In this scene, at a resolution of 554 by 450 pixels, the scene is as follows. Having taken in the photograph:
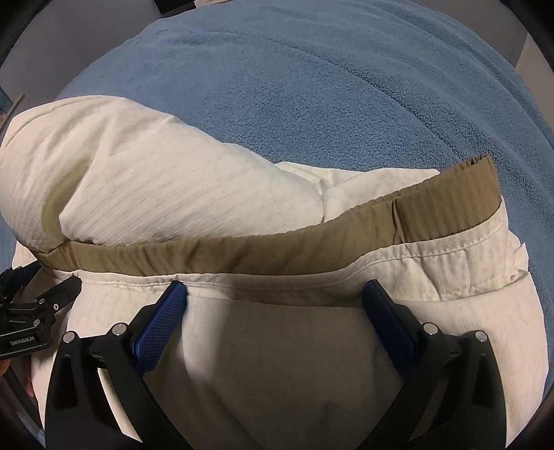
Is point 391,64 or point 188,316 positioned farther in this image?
point 391,64

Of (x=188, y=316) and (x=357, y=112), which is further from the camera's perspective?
(x=357, y=112)

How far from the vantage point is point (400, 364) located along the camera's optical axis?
6.0 cm

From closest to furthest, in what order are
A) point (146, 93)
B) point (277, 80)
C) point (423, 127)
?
point (423, 127) → point (277, 80) → point (146, 93)

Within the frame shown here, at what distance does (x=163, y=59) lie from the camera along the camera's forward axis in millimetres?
228

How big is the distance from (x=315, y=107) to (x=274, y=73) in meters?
0.064

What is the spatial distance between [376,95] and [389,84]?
0.027 metres

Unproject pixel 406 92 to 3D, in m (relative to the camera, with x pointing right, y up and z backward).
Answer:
(0.120, 0.123, -0.140)

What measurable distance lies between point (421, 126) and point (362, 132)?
0.057 metres

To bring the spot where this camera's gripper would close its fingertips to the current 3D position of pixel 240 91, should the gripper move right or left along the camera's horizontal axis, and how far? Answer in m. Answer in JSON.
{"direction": "left", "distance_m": 0.035}

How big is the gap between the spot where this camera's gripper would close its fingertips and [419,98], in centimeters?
20.2

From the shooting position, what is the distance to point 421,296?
9.2cm

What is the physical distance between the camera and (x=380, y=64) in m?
0.155

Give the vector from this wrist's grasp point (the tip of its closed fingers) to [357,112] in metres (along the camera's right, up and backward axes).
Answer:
(0.062, 0.125, -0.011)

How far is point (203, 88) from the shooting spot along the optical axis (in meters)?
0.181

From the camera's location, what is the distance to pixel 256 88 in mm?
164

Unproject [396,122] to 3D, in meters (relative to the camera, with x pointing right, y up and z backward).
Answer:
(0.094, 0.082, -0.134)

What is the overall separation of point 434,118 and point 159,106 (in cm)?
28.2

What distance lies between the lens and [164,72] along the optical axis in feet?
0.700

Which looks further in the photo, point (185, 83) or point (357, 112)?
point (185, 83)

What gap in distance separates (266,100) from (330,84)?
5.8 cm

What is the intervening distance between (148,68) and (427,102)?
395 millimetres

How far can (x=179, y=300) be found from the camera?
0.323ft

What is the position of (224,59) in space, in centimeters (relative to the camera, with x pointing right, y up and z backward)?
(-6.2, 19.8, -19.0)

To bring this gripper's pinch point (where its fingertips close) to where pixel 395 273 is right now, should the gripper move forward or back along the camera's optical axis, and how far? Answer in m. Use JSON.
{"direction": "back", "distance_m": 0.031}

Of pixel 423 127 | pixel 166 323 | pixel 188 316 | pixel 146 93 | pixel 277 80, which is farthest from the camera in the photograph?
pixel 146 93

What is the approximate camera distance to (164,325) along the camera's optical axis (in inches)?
3.13
